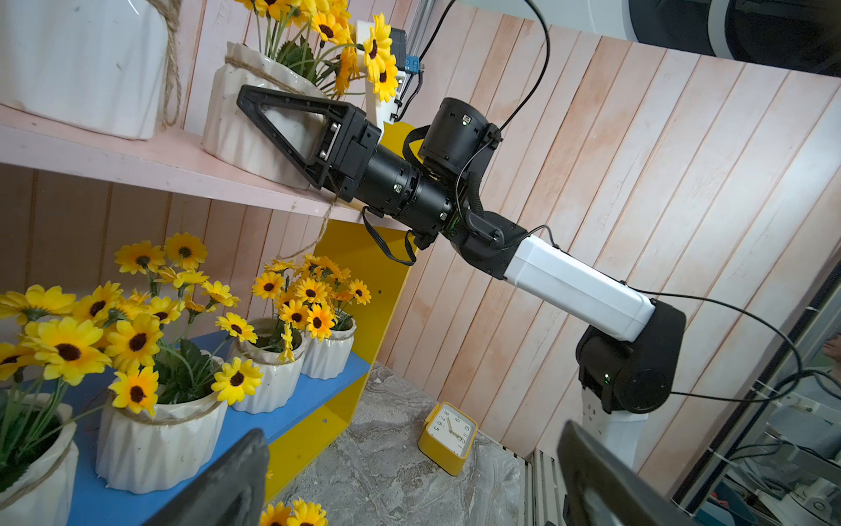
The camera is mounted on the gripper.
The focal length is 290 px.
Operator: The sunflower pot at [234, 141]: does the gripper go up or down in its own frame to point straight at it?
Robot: up
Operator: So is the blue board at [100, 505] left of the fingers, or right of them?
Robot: left
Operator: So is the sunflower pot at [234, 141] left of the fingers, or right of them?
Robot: left
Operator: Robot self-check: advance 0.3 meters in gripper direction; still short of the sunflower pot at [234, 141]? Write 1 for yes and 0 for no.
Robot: 0
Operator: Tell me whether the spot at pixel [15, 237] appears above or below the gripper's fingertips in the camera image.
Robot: above
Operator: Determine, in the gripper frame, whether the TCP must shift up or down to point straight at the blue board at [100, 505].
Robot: down
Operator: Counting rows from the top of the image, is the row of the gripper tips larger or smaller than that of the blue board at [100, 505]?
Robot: smaller
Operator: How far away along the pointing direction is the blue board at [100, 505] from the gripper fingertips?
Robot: about 64 millimeters
